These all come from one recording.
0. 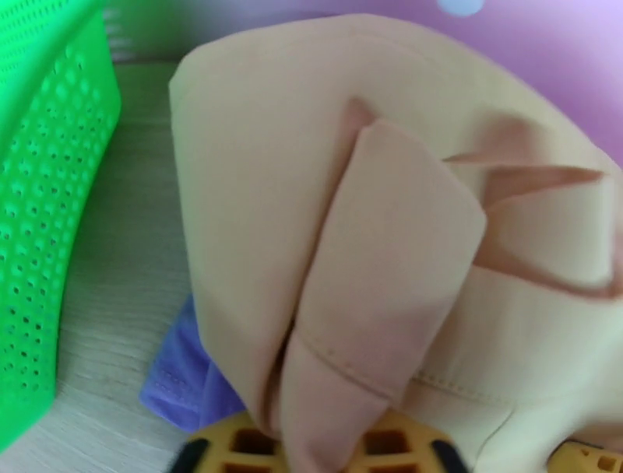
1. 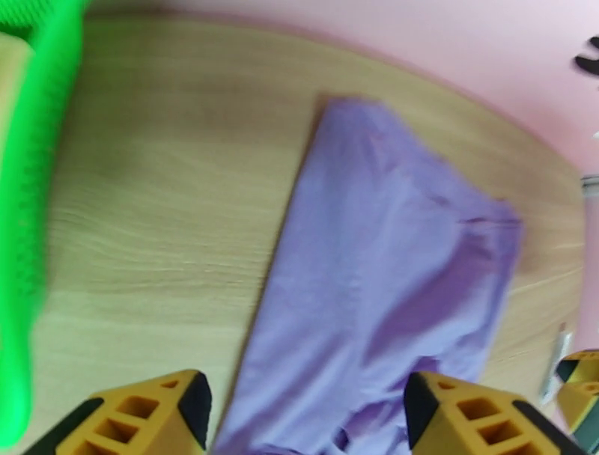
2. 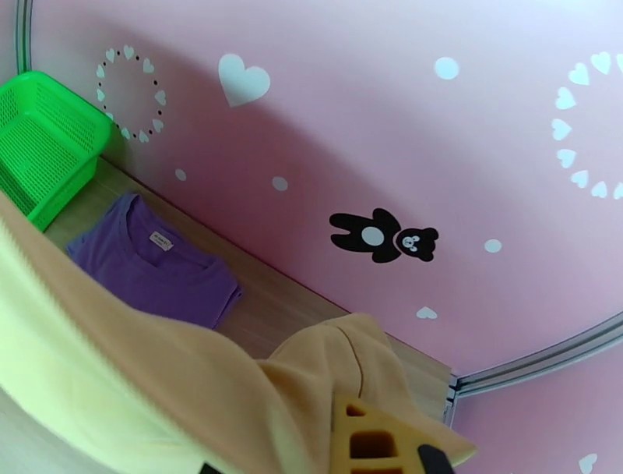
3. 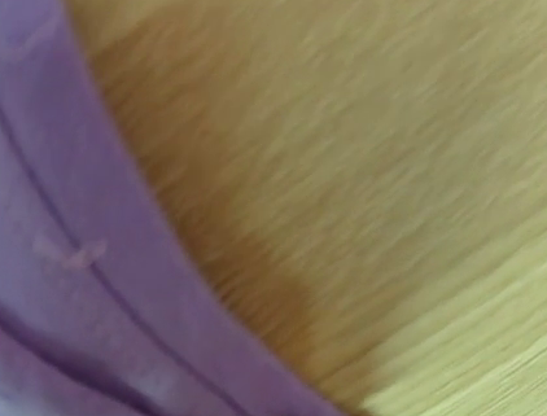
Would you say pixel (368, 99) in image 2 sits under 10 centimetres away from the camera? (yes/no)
no
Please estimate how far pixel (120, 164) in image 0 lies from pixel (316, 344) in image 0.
14.0 centimetres
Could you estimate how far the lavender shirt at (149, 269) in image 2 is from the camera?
41.9 centimetres
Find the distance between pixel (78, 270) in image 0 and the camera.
12.8 centimetres
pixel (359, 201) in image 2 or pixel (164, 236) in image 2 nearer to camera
pixel (359, 201) in image 2
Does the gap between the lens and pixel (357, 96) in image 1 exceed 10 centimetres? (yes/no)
yes
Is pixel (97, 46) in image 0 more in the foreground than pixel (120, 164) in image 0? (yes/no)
yes
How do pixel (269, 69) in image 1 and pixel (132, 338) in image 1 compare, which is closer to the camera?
pixel (132, 338) in image 1
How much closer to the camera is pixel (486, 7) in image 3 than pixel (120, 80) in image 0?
8.2 centimetres
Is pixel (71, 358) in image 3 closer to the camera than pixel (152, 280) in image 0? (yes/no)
yes
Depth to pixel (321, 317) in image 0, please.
6.6 centimetres
